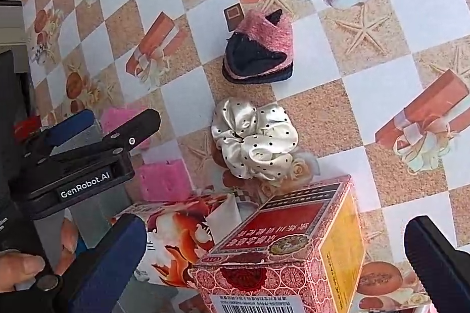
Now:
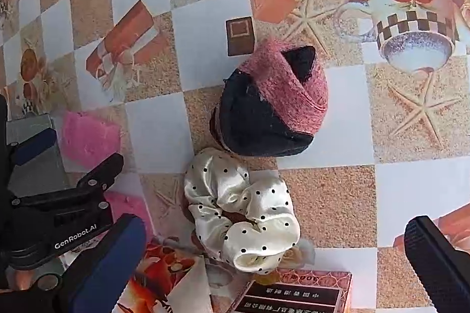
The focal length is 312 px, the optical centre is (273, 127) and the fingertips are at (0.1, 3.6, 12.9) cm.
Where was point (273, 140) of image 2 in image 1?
[262, 63]
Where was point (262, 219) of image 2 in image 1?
[267, 127]
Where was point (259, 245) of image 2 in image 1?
[266, 142]
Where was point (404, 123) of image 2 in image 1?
[353, 43]
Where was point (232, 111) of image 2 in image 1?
[234, 53]
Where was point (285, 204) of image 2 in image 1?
[284, 120]
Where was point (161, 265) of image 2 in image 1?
[200, 203]
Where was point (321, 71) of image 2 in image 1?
[286, 19]
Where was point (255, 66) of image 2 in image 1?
[245, 25]
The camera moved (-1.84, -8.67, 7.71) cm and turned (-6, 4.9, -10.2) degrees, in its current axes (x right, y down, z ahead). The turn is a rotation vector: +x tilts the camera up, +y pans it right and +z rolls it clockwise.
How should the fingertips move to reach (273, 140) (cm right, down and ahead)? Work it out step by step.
In image 1: (262, 63)
Lens distortion: small
Without the rotation = (262, 63) rotated by (6, -4.9, 10.2) degrees = (249, 24)
Shift in y = 24 − 140 = -116 px
Pixels from centre = 24 − 127 = -103 px
Depth = (focal length × move down − pixels from centre × move ahead) ÷ shift = (312 × (-8.67) − (-103) × 7.71) ÷ (-116) = (-2705.04 − (-794.13)) ÷ (-116) = -1910.91 ÷ (-116) = 16.5 cm
Right of the camera = (x − centre x) × depth ÷ focal length = (273 − 273) × 16.5 ÷ 312 = 0.0 cm
Down from the camera = (y − centre y) × depth ÷ focal length = (140 − 127) × 16.5 ÷ 312 = 0.7 cm
Offset = (right, down, depth) − fingertips = (0.0, 0.7, 16.5) − (0.1, 3.6, 12.9) = (-0.1, -2.9, 3.6) cm
If I closed now, would that point be between the fingertips? no
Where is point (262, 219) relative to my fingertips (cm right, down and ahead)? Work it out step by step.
In image 1: (267, 127)
Lens distortion: small
Without the rotation = (267, 127) rotated by (6, -4.9, 10.2) degrees = (243, 91)
Shift in y = 91 − 219 = -128 px
Pixels from centre = 91 − 127 = -36 px
Depth = (focal length × move down − pixels from centre × move ahead) ÷ shift = (312 × (-8.67) − (-36) × 7.71) ÷ (-128) = (-2705.04 − (-277.56)) ÷ (-128) = -2427.48 ÷ (-128) = 19.0 cm
Right of the camera ≈ -0.7 cm
Down from the camera ≈ 5.8 cm
Offset = (right, down, depth) − fingertips = (-0.7, 5.8, 19.0) − (0.1, 3.6, 12.9) = (-0.8, 2.2, 6.1) cm
If I closed now, would that point be between the fingertips? no
